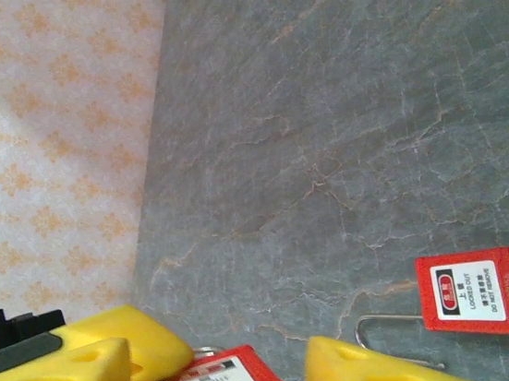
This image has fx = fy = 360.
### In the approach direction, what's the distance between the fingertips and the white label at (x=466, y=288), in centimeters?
7.2 centimeters forward.

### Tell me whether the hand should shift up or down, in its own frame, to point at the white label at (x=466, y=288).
Shift down.

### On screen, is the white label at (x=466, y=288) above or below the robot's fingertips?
In the frame, the white label at (x=466, y=288) is above the robot's fingertips.

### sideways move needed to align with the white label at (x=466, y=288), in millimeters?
Maybe 120 millimeters to the right.

